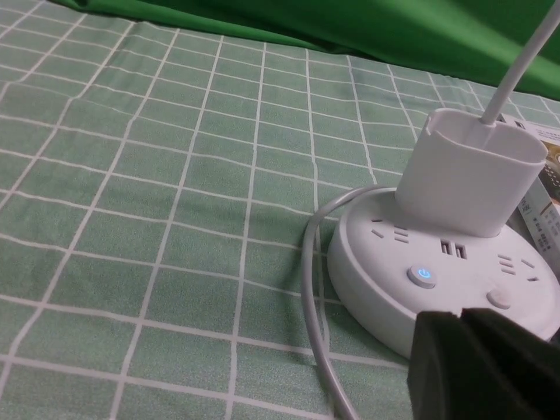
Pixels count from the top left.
deeper of the point at (494,30) and the point at (453,143): the point at (494,30)
distant one of the point at (116,25), the point at (136,198): the point at (116,25)
more distant of the point at (436,273) / the point at (350,135): the point at (350,135)
viewer distance to the point at (370,290): 28.4 centimeters
